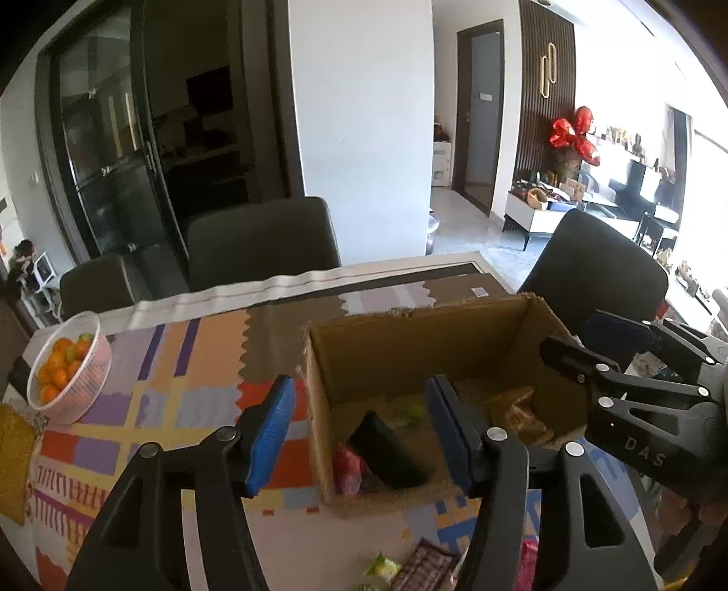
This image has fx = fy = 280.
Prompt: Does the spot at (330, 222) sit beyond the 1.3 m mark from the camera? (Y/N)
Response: N

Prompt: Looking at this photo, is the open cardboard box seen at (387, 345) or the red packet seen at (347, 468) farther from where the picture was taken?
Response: the open cardboard box

